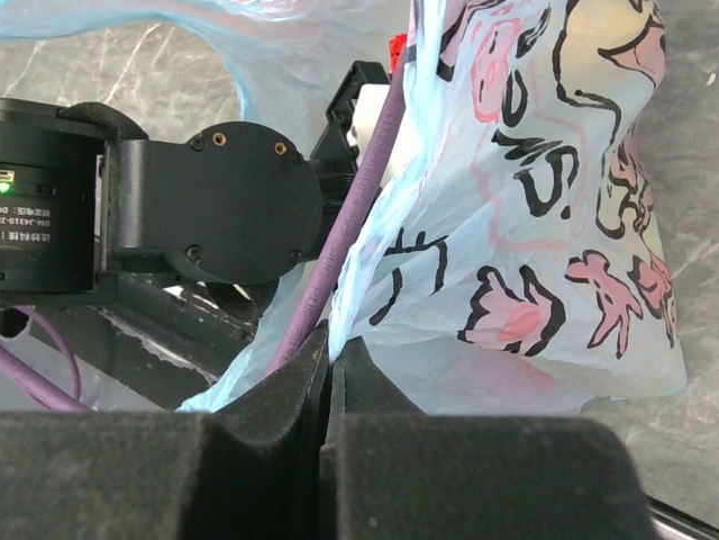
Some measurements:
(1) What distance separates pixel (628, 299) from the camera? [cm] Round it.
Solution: Pixel (628, 299) sits 25 cm from the camera.
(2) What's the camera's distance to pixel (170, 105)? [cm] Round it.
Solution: The image puts pixel (170, 105) at a depth of 49 cm.
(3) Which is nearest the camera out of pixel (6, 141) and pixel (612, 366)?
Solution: Of pixel (6, 141) and pixel (612, 366), the camera is closer to pixel (6, 141).
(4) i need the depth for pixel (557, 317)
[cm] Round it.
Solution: Looking through the camera, pixel (557, 317) is about 20 cm away.
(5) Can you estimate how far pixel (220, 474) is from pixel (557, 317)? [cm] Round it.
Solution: Between pixel (557, 317) and pixel (220, 474), the distance is 19 cm.
